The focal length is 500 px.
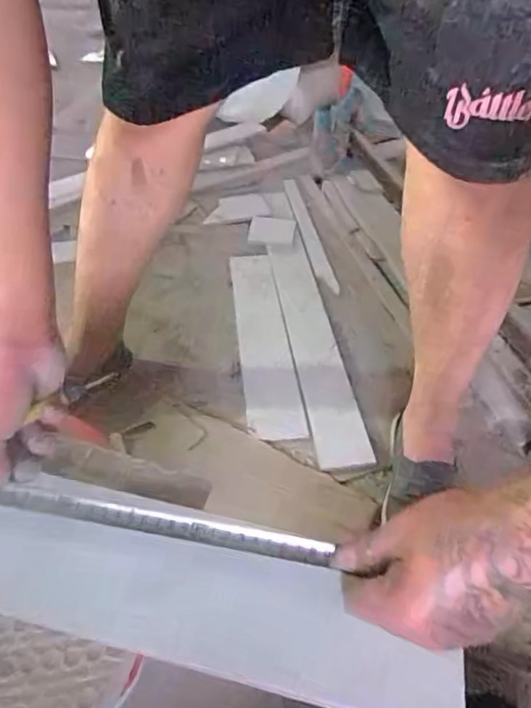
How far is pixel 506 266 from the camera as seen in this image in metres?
0.517

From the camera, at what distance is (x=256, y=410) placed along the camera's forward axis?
80.0cm

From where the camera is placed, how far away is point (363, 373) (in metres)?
0.884

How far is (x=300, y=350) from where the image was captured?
2.936 feet

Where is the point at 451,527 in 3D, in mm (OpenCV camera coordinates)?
(101, 94, 274)

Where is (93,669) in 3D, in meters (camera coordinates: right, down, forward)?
(-0.109, 0.199, 0.318)

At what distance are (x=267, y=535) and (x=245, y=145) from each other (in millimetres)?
1221

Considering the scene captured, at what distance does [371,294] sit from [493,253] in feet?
1.701

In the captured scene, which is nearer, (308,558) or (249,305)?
(308,558)

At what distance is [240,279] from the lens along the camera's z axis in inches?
40.41

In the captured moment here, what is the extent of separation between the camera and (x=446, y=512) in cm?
28.1

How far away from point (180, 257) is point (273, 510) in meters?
0.579

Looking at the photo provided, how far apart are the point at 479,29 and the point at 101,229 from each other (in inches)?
18.27

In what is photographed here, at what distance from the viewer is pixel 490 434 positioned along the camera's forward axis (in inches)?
30.38

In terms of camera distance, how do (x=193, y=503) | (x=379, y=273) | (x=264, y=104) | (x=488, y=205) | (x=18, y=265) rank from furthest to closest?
(x=264, y=104)
(x=379, y=273)
(x=488, y=205)
(x=193, y=503)
(x=18, y=265)

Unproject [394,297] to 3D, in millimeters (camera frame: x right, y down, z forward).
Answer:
(260, -114, 1013)

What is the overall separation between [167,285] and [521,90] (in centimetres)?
73.6

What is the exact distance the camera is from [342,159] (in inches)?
49.47

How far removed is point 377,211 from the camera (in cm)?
115.6

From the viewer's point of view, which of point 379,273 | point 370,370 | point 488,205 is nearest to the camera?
point 488,205

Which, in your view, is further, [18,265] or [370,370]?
[370,370]

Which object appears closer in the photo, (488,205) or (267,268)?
(488,205)

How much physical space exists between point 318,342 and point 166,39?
21.36 inches
